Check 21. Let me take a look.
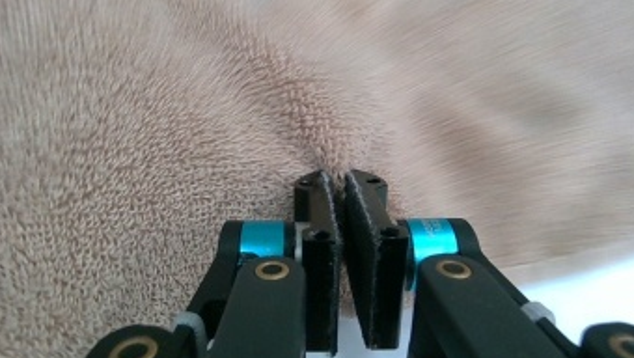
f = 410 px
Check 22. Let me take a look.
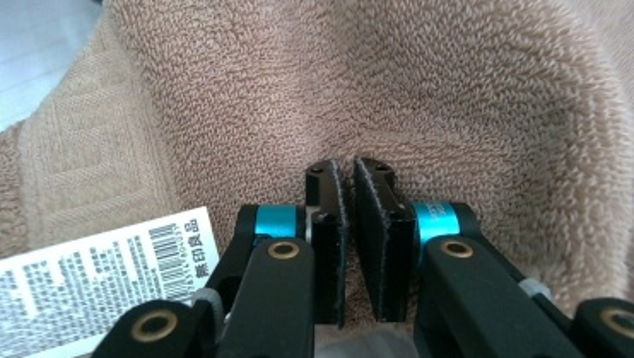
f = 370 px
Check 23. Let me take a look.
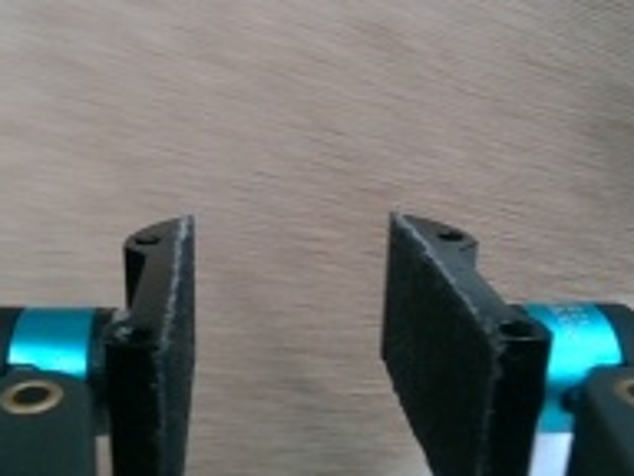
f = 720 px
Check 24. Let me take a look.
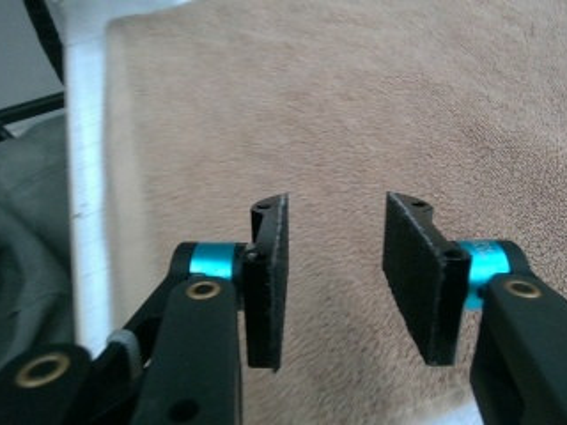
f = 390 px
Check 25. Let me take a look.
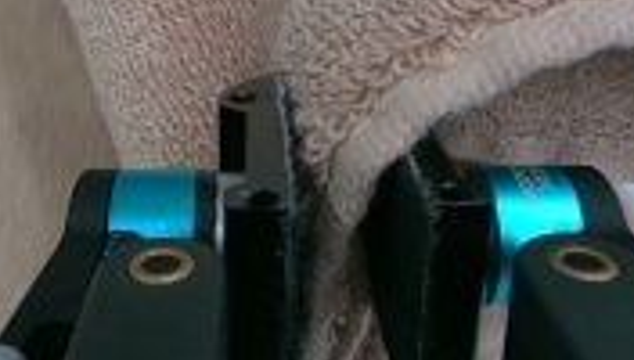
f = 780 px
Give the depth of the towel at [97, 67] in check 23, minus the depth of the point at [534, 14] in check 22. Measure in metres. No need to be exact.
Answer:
0.13 m
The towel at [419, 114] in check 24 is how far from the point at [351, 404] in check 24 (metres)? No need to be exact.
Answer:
Approx. 0.16 m
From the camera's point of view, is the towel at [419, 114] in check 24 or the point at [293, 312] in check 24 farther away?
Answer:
The towel at [419, 114] in check 24
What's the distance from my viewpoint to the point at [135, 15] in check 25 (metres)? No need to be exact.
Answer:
Approx. 0.15 m
